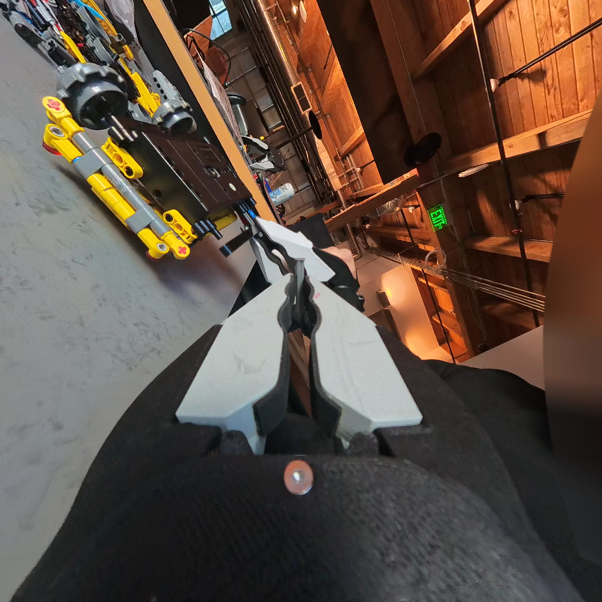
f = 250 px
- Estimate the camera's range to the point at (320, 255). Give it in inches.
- ~10.5 inches
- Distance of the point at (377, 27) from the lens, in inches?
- ~125.6 inches
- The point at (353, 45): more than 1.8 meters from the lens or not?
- yes
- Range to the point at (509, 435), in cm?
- ~24.0 centimeters
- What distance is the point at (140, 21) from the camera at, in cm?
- ~54.7 centimeters
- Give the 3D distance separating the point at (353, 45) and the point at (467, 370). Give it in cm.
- ~459.9 centimeters
